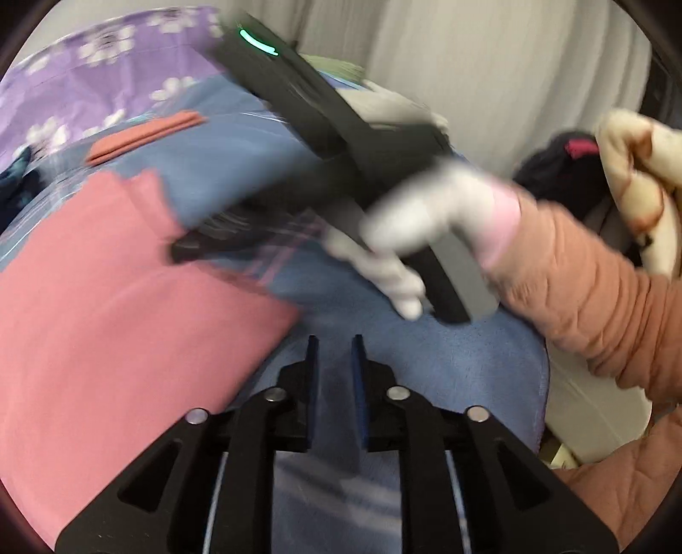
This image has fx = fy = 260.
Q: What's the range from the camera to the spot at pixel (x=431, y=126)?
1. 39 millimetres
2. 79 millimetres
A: 2. 79 millimetres
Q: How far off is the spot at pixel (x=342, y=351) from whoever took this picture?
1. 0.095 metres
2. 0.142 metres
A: 2. 0.142 metres
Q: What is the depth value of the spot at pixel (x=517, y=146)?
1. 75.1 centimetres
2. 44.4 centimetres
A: 1. 75.1 centimetres
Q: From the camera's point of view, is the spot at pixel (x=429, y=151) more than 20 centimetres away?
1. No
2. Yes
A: 1. No
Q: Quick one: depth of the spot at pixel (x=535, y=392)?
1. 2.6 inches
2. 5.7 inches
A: 2. 5.7 inches
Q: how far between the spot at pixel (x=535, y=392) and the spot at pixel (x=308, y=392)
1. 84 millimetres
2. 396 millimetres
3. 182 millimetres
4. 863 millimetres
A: 3. 182 millimetres
